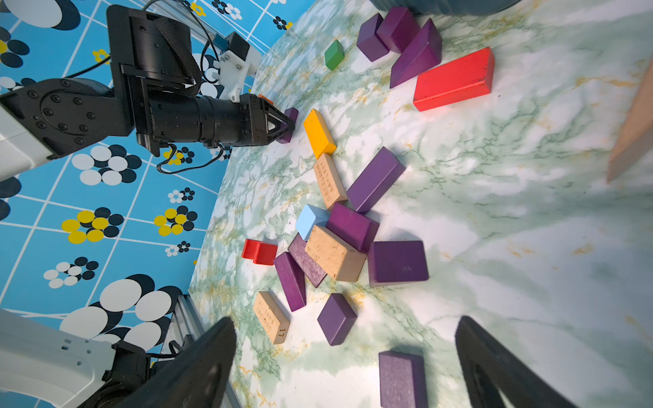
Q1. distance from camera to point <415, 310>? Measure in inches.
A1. 6.8

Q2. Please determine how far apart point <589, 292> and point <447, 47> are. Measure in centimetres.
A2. 20.8

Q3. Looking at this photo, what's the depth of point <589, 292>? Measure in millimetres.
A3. 114

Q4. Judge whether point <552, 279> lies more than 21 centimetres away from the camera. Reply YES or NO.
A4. NO

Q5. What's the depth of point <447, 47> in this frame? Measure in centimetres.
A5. 21.8

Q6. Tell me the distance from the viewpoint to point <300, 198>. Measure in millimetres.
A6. 324

